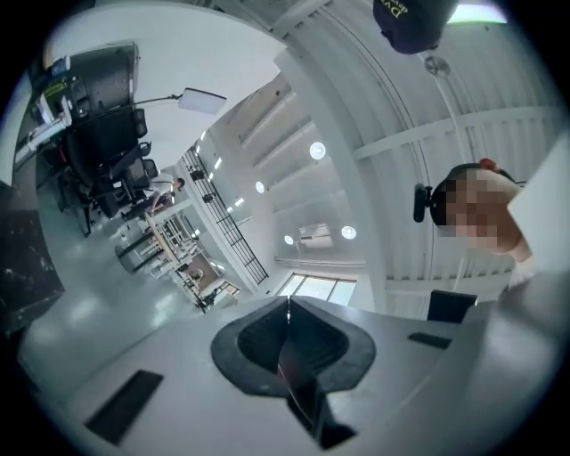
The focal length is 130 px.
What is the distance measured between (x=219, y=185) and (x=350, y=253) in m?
6.912

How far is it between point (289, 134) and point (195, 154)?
4.777 meters

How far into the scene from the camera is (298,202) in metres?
6.037

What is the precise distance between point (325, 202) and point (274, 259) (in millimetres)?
4130

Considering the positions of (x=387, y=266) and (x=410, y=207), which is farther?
(x=387, y=266)

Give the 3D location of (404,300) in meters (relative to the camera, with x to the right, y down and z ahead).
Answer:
(1.995, 1.220, 1.695)

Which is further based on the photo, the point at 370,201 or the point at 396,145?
the point at 370,201

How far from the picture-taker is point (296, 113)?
4139 mm

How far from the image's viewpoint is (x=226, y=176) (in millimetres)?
6208

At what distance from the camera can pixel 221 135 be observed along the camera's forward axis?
18.848ft

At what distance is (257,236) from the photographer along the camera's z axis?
6.814 meters

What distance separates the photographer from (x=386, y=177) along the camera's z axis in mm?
1206

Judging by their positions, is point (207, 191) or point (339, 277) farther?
point (207, 191)

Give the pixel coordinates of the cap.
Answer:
(414, 21)

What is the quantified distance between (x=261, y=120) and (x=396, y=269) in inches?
271.26

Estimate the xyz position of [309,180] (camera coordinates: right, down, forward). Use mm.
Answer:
(883, -1966, 5196)

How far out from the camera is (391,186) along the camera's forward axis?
3.983ft

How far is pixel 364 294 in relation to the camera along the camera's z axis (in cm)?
368.4
